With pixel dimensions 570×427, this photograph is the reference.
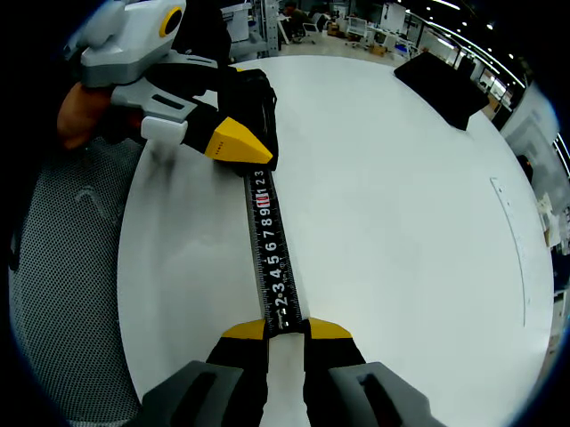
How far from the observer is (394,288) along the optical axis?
0.13 m

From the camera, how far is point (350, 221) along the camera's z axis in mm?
154

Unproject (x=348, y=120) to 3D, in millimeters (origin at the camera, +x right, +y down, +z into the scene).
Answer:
(82, -141, 213)

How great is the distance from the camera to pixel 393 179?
0.17m

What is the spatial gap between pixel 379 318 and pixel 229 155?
0.17 m

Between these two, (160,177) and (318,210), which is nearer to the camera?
(318,210)

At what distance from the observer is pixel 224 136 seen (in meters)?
0.12

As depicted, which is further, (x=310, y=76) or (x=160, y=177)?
(x=310, y=76)

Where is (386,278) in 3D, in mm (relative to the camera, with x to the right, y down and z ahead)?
(80, 42, 133)

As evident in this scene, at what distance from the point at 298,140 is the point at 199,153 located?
4.78 inches

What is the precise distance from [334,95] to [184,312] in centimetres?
34.6

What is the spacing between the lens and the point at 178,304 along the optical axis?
133 mm

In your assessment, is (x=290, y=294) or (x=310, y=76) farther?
(x=310, y=76)

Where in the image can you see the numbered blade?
(268,241)

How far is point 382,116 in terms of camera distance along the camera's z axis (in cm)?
21.8

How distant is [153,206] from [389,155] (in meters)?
0.28

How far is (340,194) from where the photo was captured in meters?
0.17

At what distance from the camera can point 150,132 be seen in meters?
0.10
